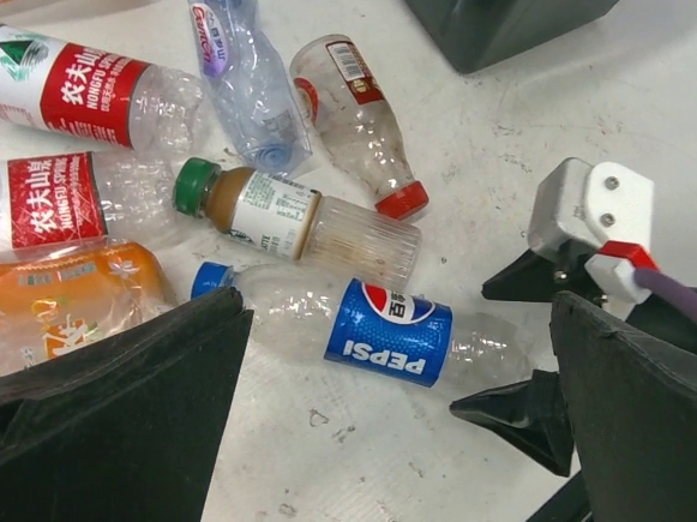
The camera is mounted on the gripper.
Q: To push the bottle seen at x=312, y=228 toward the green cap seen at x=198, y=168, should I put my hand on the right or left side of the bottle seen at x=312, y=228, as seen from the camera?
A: right
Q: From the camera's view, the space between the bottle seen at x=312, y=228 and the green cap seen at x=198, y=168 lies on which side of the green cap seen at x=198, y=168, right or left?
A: right
